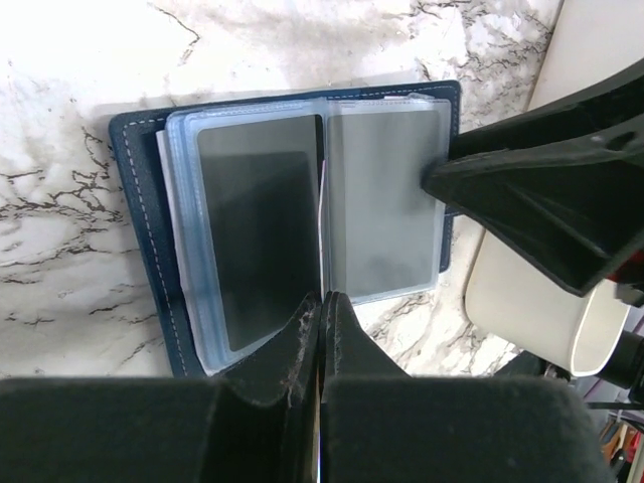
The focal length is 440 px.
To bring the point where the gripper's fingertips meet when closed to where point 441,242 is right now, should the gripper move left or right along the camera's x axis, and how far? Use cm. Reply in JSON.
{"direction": "right", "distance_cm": 6.0}

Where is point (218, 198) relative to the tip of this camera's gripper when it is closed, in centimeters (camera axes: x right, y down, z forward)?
(-3.7, -3.5, 0.2)

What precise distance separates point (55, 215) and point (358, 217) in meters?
0.114

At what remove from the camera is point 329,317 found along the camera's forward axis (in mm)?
115

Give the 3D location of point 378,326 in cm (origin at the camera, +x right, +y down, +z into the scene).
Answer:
(3.3, 4.9, 24.9)

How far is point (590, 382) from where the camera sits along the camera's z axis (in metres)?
0.553

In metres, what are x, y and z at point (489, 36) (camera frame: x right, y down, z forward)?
(0.097, -0.118, 0.245)

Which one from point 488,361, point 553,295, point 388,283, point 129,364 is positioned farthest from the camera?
point 488,361

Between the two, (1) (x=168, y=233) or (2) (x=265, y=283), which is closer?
(1) (x=168, y=233)

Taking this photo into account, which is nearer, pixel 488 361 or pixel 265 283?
pixel 265 283

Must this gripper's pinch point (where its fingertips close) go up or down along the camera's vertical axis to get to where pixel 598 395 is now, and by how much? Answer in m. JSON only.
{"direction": "down", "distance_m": 0.192}

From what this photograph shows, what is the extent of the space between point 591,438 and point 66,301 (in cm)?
15.0

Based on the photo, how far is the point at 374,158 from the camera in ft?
0.625

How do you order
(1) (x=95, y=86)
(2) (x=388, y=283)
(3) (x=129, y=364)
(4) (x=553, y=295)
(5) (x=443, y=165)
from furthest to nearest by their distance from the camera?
(4) (x=553, y=295) → (2) (x=388, y=283) → (5) (x=443, y=165) → (3) (x=129, y=364) → (1) (x=95, y=86)

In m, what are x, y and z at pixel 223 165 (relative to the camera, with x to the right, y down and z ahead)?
(-0.033, -0.025, 0.149)

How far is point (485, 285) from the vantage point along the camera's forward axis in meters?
0.287

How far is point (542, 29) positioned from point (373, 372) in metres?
0.294

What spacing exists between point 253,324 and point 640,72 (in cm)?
17.4

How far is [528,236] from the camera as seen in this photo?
0.180 metres

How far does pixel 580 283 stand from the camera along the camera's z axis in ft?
0.554

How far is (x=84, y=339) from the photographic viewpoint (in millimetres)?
148

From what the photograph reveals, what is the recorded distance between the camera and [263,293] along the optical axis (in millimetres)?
174

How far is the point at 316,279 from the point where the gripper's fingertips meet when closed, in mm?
44

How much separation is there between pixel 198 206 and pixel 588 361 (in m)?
0.274

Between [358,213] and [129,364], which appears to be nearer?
[129,364]

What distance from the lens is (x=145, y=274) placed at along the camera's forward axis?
0.511 feet

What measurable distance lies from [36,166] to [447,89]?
171 mm
